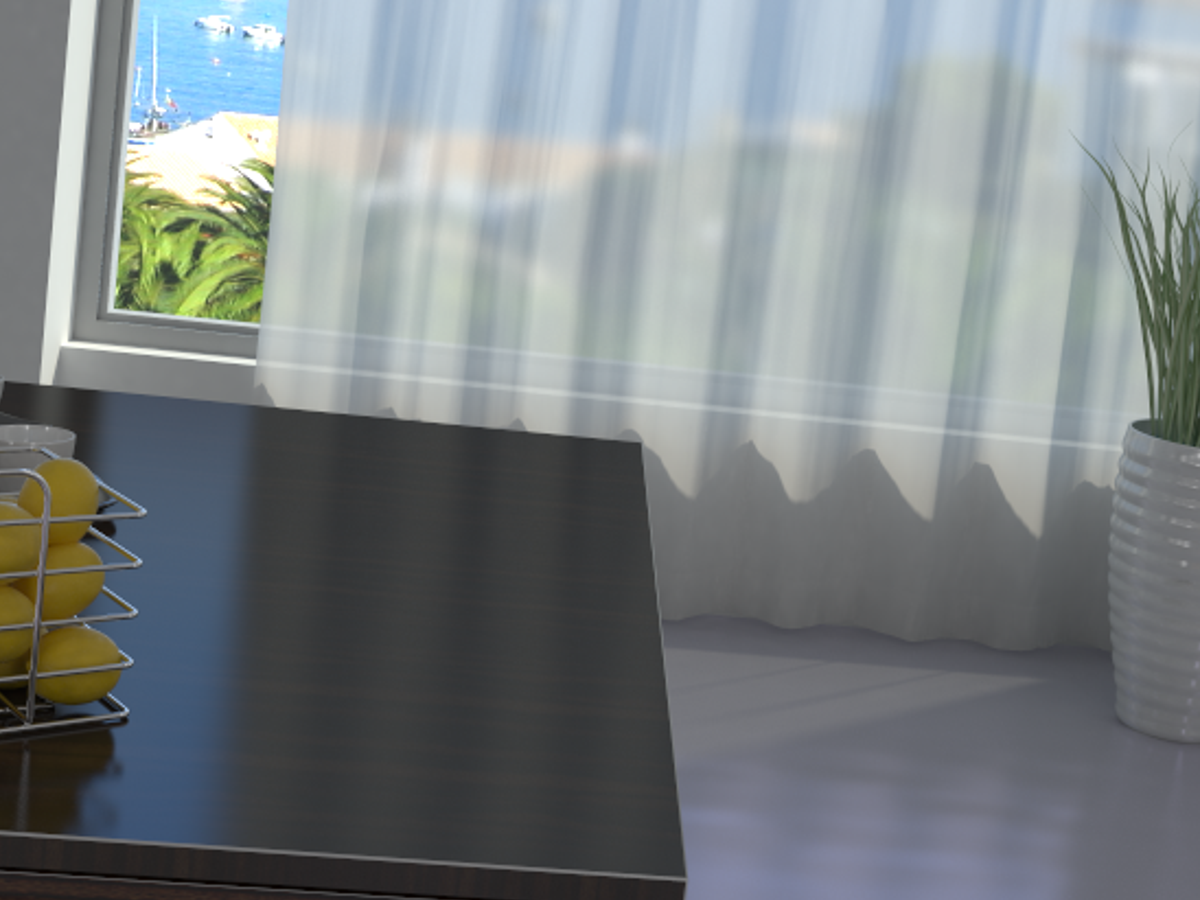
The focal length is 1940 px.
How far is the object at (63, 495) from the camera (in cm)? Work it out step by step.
Endpoints: (56, 458), (56, 545)
True size ≈ 5.9 cm
Size in pixels = 545 − 458 = 87 px
Depth = focal length × true size / size in pixels = 1940 × 5.9 / 87 = 131.6 cm
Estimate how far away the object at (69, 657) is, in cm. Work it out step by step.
Endpoints: (36, 656), (121, 656)
True size ≈ 5.7 cm
Size in pixels = 121 − 36 = 85 px
Depth = focal length × true size / size in pixels = 1940 × 5.7 / 85 = 130.1 cm
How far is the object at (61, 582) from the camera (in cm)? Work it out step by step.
Endpoints: (40, 610), (99, 556)
True size ≈ 5.3 cm
Size in pixels = √((99 − 40)² + (610 − 556)²) = 80 px
Depth = focal length × true size / size in pixels = 1940 × 5.3 / 80 = 128.5 cm
